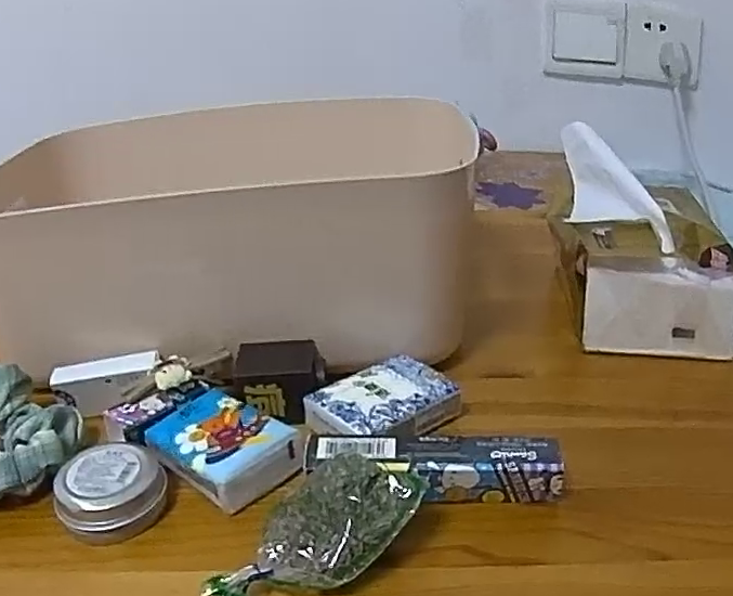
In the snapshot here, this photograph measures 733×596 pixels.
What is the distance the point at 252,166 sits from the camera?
586mm

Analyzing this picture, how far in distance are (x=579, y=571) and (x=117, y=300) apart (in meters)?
0.265

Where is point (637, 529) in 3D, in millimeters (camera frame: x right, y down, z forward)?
(119, 96, 327)

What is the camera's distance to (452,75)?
0.842m

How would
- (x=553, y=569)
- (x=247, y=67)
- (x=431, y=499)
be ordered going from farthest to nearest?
1. (x=247, y=67)
2. (x=431, y=499)
3. (x=553, y=569)

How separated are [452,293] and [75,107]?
601 millimetres

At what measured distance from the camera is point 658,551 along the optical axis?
1.029ft

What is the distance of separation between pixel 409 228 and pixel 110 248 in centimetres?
14.9

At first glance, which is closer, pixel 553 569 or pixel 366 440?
pixel 553 569

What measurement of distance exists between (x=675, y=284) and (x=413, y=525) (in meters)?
0.217

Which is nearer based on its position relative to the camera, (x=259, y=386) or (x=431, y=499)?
(x=431, y=499)

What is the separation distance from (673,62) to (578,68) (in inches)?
4.22

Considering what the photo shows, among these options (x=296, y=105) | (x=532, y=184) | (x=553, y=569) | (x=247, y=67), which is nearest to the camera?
(x=553, y=569)

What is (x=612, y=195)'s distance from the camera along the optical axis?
1.686 ft

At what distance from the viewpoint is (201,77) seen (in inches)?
33.11

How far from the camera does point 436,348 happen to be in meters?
0.438

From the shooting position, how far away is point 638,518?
0.333m

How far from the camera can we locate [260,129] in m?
0.577

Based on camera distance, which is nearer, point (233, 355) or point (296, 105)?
point (233, 355)

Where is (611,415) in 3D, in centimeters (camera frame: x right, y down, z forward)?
(12.8, 5.8, 40.7)

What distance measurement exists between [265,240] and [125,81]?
0.536 metres

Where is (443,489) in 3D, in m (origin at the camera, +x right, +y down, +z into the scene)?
(0.033, 0.082, 0.342)

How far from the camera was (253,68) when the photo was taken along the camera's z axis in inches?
33.03
